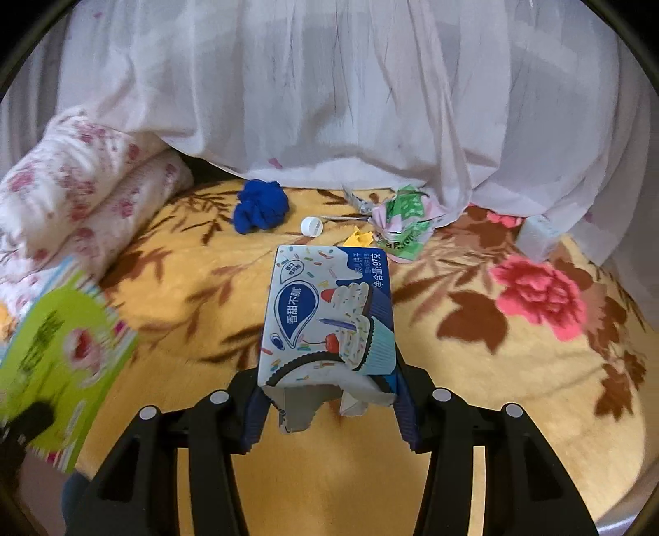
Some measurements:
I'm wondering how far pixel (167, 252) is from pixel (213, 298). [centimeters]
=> Roughly 15.2cm in a straight line.
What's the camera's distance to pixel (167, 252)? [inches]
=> Close to 13.8in.
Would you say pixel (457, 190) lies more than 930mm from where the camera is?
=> nope
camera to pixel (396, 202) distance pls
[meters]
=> 0.328m, roughly.
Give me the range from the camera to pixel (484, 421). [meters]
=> Roughly 0.065m.
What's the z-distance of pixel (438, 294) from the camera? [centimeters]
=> Roughly 29.6cm from the viewpoint.
